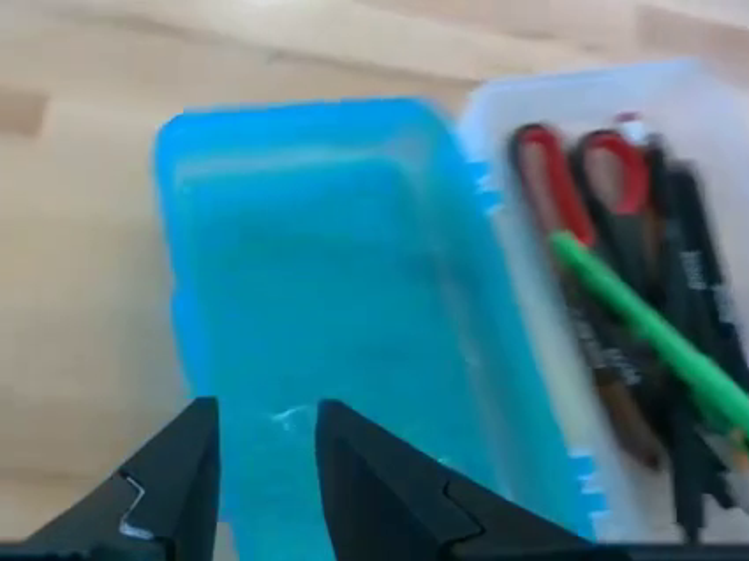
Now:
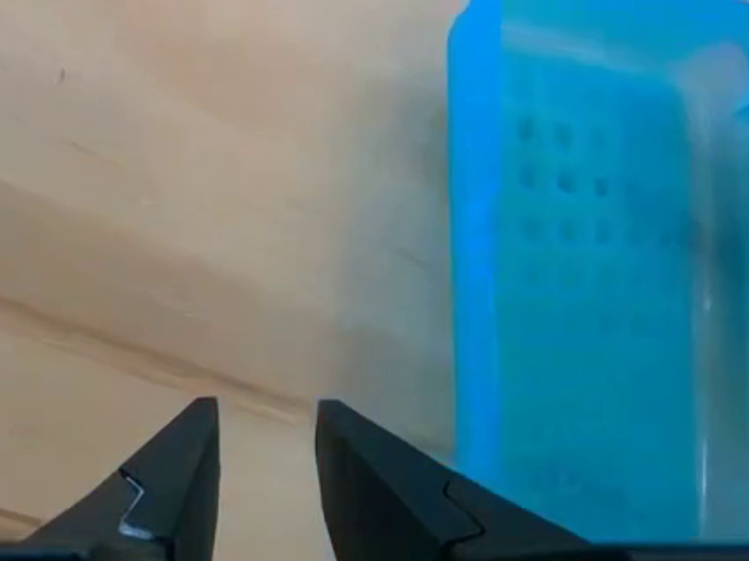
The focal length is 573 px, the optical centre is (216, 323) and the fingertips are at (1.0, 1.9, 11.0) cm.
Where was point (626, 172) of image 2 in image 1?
[359, 236]
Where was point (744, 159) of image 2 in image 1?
[463, 203]
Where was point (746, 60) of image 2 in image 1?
[430, 137]
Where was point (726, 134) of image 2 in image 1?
[440, 189]
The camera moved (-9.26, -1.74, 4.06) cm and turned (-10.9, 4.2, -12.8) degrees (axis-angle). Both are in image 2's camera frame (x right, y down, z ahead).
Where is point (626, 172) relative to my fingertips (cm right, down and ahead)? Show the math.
Match in image 1: (359, 236)
Lens distortion: small
Corrected for the turn = (359, 236) rotated by (10.9, -4.2, 12.8) degrees = (349, 154)
Shift in x = 349 - 626 = -277 px
Pixels from centre = 349 - 216 = 133 px
Depth = (focal length × move right - pixels from centre × move ahead) / shift = (573 × (-9.26) - 133 × 4.06) / (-277) = (-5305.98 - 539.98) / (-277) = -5845.96 / (-277) = 21.1 cm
Right of the camera ≈ 15.3 cm
Down from the camera ≈ -5.7 cm
From the fingertips = (right, down, depth) - fingertips = (15.3, -5.7, 21.1) - (1.0, 1.9, 11.0) = (14.3, -7.6, 10.1) cm
If I closed now, would that point be between the fingertips? no
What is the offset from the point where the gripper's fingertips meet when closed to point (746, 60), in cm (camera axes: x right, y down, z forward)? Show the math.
Match in image 1: (430, 137)
Lens distortion: small
Corrected for the turn = (430, 137) rotated by (10.9, -4.2, 12.8) degrees = (447, 67)
Shift in x = 447 - 746 = -299 px
Pixels from centre = 447 - 216 = 231 px
Depth = (focal length × move right - pixels from centre × move ahead) / shift = (573 × (-9.26) - 231 × 4.06) / (-299) = (-5305.98 - 937.86) / (-299) = -6243.84 / (-299) = 20.9 cm
Right of the camera ≈ 19.6 cm
Down from the camera ≈ -9.7 cm
From the fingertips = (right, down, depth) - fingertips = (19.6, -9.7, 20.9) - (1.0, 1.9, 11.0) = (18.6, -11.6, 9.9) cm
If I closed now, would that point be between the fingertips? no
